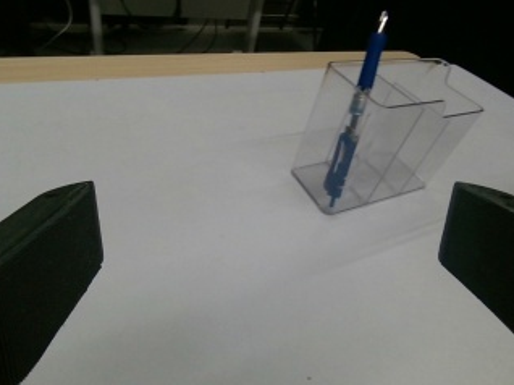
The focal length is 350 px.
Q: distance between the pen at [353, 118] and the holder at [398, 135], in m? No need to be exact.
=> The distance is about 0.04 m.
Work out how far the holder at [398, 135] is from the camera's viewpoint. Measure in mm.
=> 243 mm from the camera.
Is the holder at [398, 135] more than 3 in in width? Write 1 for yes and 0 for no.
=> 1
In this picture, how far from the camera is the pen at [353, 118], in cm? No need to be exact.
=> About 24 cm from the camera.
